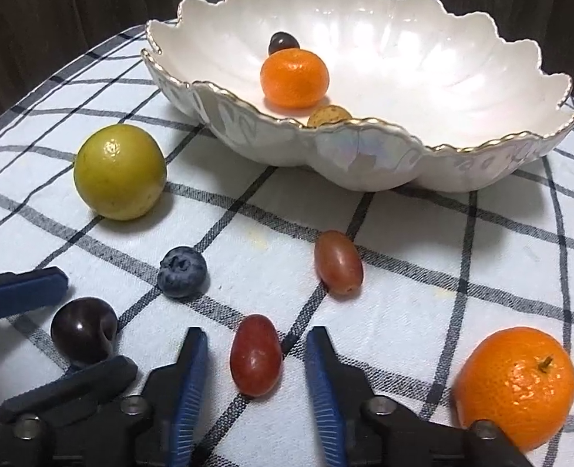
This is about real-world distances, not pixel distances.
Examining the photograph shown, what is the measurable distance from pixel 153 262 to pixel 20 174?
14.3 centimetres

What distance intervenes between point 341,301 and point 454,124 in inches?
6.54

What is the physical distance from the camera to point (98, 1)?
2.399 feet

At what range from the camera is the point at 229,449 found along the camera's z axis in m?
0.106

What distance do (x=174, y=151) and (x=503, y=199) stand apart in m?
0.203

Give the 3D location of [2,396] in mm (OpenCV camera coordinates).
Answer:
(-119, 69, 106)

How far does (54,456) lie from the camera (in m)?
0.056

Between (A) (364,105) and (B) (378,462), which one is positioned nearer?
(B) (378,462)

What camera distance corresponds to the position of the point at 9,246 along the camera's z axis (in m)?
0.160

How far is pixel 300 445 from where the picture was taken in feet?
0.352

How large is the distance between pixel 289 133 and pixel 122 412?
10.8 cm

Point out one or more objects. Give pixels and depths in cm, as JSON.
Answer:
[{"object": "mandarin", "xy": [516, 384], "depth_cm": 8.9}, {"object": "blueberry", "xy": [182, 272], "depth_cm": 14.0}, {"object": "yellow-green citrus", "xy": [120, 171], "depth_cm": 14.8}, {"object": "red grape", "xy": [255, 362], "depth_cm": 11.5}, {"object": "checked cloth", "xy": [516, 246], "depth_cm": 16.4}, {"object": "dark plum", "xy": [84, 330], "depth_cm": 11.2}]

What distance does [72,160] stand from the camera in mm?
210

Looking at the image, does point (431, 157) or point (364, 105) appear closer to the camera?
point (431, 157)

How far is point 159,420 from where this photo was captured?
0.072 metres

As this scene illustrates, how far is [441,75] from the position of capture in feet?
0.885

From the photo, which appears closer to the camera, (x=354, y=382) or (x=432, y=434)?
(x=432, y=434)

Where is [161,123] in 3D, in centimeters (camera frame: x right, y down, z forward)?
(-8.6, -7.8, 23.4)
